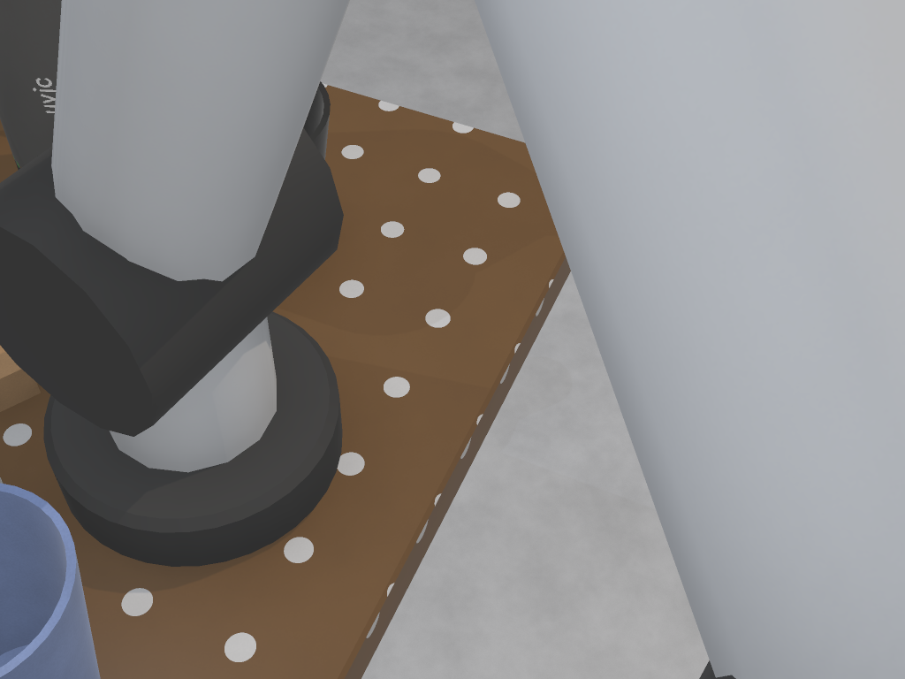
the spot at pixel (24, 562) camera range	409mm
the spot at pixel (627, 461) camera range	1359mm
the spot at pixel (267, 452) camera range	470mm
